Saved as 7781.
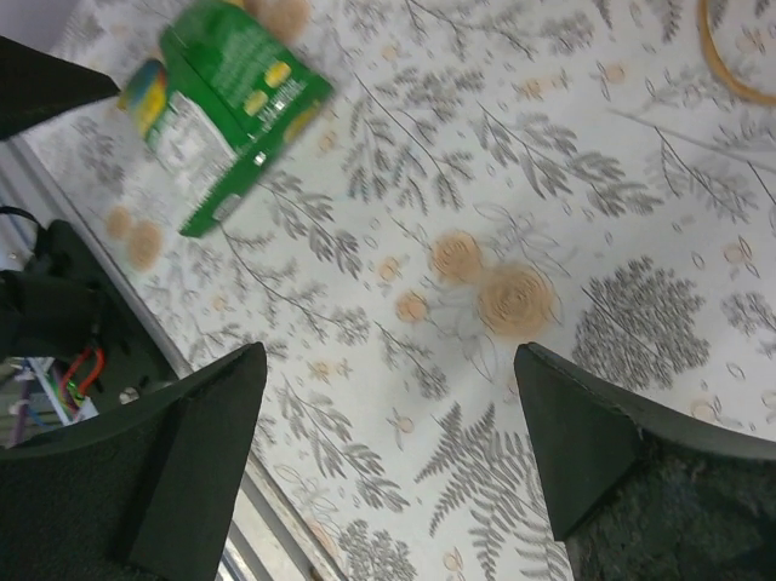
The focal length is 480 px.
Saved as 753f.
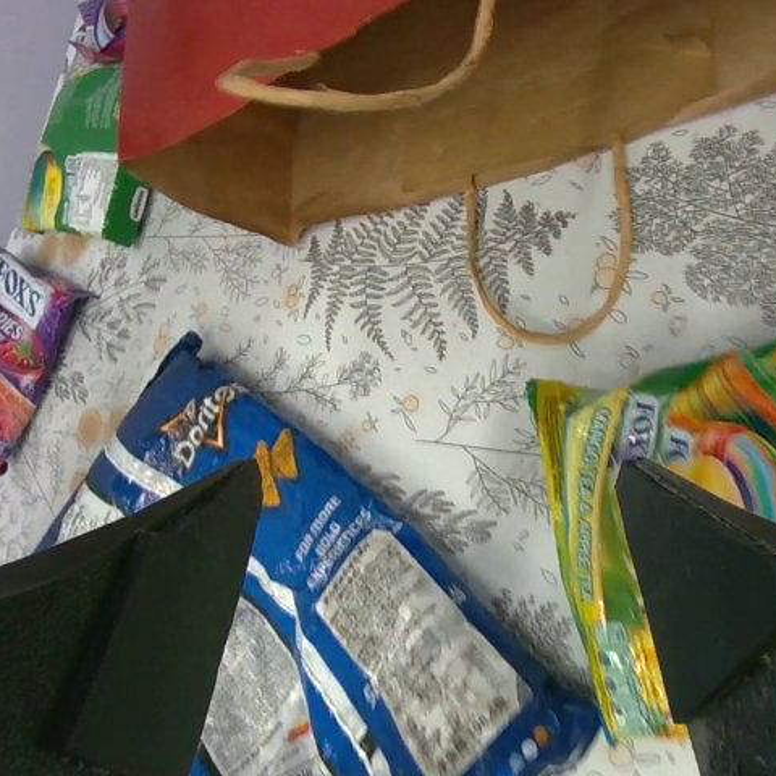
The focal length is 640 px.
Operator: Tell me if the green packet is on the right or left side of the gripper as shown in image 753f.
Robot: left
